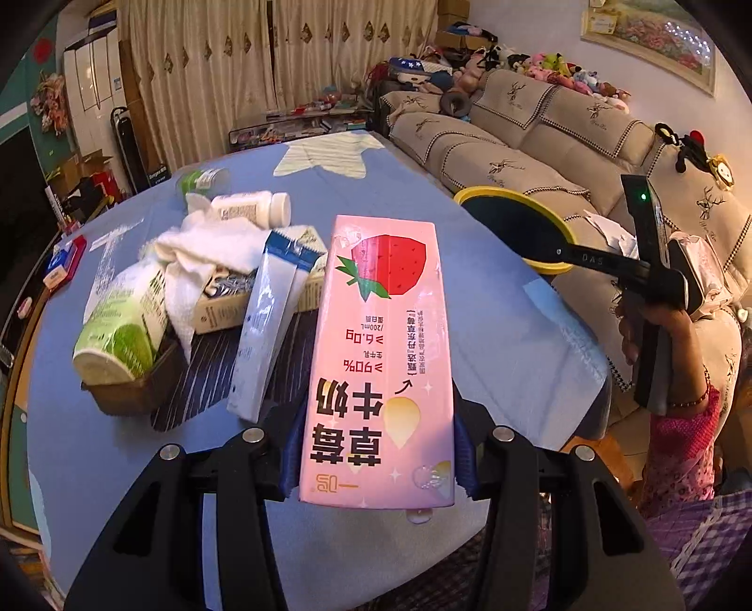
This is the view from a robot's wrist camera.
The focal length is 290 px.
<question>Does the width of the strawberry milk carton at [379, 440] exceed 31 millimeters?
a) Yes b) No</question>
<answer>a</answer>
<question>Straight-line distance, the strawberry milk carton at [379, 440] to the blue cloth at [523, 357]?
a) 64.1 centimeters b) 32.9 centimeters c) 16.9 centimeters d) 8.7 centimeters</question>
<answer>c</answer>
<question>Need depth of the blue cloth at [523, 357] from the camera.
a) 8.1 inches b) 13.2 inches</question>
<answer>a</answer>
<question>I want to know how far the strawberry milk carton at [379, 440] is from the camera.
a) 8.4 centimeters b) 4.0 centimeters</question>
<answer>a</answer>
